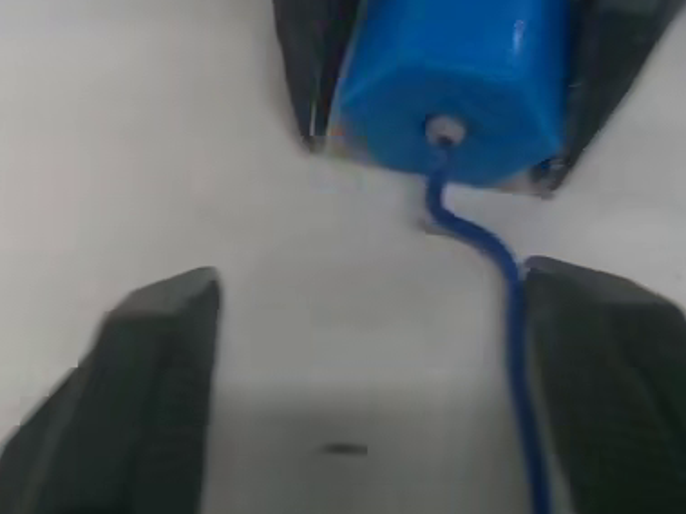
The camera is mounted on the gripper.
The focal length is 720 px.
The camera's distance to the spot at pixel (161, 355) comes out to 7.1 cm.
By my estimate, the spot at pixel (683, 330) is 7.5 cm from the camera.
Relative to the camera, the spot at pixel (509, 341) sits at a depth of 10.9 cm.
Of the spot at pixel (549, 426) and the spot at pixel (663, 221), nearest the camera position is the spot at pixel (549, 426).
In this image, the depth of the spot at pixel (306, 355) is roughly 10.9 cm.
The spot at pixel (500, 176) sits 11.5 cm from the camera.
